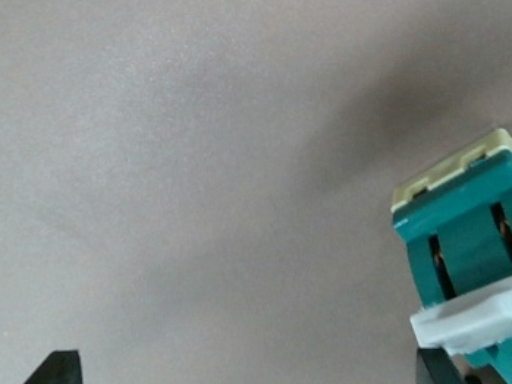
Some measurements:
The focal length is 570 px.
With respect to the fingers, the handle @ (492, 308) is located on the right.
